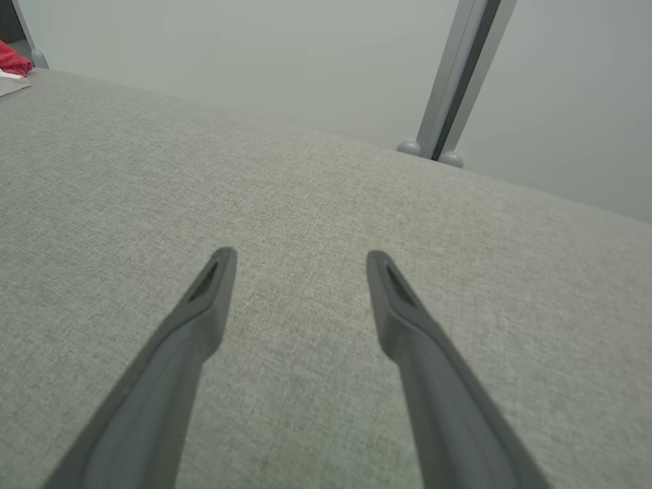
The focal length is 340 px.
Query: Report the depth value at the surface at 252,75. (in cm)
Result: 59.1 centimeters
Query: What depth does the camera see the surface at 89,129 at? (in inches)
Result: 10.2 inches
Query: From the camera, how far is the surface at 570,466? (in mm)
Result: 119 millimeters
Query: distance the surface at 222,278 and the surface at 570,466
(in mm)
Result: 138 millimeters
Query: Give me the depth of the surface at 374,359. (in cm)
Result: 13.9 centimeters
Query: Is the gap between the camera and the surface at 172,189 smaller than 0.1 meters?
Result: nope
